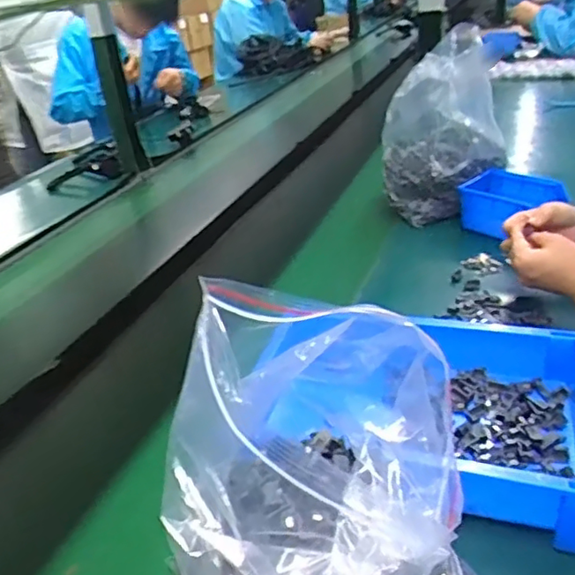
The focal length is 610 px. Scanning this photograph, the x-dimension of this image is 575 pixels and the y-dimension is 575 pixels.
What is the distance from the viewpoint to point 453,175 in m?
0.982

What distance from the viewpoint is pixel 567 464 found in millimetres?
515

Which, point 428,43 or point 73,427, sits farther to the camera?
point 428,43

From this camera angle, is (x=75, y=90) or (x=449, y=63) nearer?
(x=449, y=63)

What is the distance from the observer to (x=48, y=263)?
1.130 m

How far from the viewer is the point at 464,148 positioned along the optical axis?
0.974 meters

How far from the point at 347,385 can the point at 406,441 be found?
0.054m

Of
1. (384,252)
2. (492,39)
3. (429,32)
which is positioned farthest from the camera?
(492,39)

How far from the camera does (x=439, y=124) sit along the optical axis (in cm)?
100.0

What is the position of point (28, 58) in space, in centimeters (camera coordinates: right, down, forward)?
(-104.1, -92.0, 243.6)

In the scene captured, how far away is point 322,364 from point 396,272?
20.04 inches

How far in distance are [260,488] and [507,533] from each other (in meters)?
0.219

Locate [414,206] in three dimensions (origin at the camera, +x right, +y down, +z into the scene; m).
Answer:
(0.211, -0.135, 1.010)

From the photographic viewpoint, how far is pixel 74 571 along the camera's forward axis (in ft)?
1.637

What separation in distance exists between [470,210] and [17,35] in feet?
7.316

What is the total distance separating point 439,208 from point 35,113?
2142 mm

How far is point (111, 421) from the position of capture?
0.686m

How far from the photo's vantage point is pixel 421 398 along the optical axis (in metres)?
0.382

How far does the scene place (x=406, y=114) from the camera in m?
1.022

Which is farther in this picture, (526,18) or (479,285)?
(526,18)

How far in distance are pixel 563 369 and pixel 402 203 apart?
0.478 m

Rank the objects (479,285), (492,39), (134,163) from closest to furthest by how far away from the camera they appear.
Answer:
(479,285), (134,163), (492,39)

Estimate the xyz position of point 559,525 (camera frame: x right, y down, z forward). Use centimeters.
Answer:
(20.9, 18.2, 46.5)
